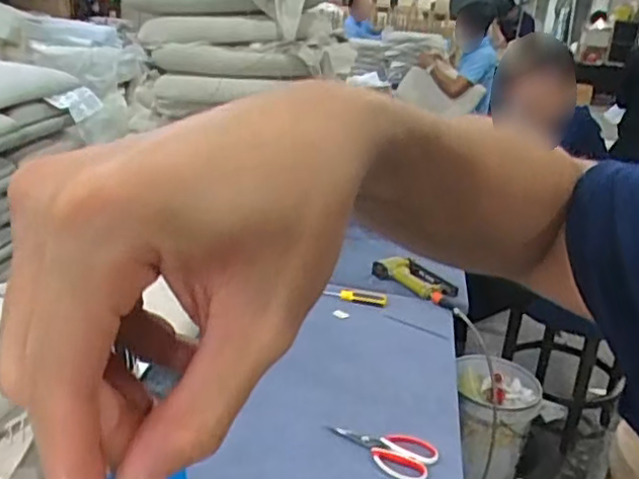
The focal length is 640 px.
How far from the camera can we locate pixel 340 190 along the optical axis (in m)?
0.193

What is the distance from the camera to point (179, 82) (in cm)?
156.9

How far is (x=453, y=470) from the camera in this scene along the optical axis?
3.305ft

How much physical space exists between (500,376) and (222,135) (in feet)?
6.791

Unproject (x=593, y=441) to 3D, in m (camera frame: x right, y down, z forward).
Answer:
(0.995, 0.731, 2.326)

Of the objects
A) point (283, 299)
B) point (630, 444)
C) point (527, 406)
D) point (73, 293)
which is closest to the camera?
point (73, 293)

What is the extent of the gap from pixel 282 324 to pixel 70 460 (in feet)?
0.211

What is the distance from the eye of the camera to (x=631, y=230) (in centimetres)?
33.8

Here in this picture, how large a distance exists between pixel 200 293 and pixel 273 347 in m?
0.027

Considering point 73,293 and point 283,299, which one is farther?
point 283,299

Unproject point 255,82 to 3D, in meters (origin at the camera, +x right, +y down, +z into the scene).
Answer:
(-0.160, -0.392, 1.599)

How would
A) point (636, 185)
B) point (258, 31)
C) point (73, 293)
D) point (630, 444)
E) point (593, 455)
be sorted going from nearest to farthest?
point (73, 293) < point (636, 185) < point (630, 444) < point (258, 31) < point (593, 455)

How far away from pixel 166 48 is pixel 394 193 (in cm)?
144.9

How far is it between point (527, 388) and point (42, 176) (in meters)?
2.112

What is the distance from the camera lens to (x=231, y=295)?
0.174m

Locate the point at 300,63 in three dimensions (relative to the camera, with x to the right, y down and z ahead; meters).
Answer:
(-0.048, -0.436, 1.585)

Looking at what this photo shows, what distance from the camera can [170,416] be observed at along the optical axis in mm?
173

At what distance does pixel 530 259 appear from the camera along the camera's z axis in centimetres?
37.5

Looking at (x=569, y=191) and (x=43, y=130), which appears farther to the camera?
(x=43, y=130)

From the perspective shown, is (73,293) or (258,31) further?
(258,31)

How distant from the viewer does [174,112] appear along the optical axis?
5.433 ft

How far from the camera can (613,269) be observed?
1.137 ft

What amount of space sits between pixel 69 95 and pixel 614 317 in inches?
81.96
